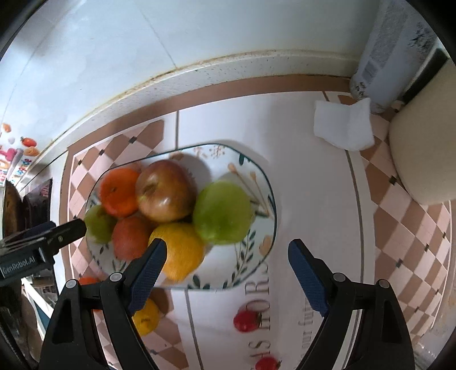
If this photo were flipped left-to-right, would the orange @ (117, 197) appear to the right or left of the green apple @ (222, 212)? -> Right
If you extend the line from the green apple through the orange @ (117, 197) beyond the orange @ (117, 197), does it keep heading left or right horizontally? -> Left
